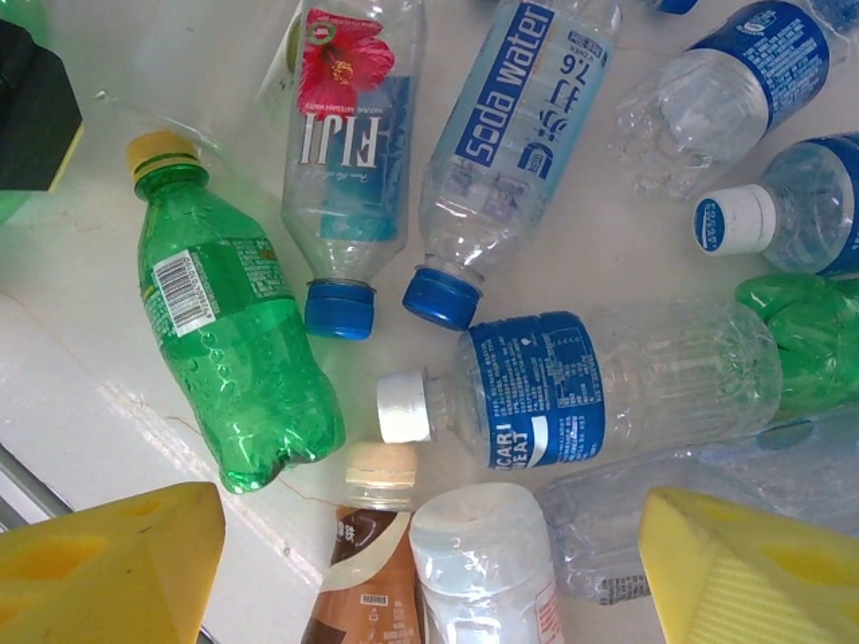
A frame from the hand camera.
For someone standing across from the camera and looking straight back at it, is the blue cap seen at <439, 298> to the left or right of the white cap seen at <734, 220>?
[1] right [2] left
1

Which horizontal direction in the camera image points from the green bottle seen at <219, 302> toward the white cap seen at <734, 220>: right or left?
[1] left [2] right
2

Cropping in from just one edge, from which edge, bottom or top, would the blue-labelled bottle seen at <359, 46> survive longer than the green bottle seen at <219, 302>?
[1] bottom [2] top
1

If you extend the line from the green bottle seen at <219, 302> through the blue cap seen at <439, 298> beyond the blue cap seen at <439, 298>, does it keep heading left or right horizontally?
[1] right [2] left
1

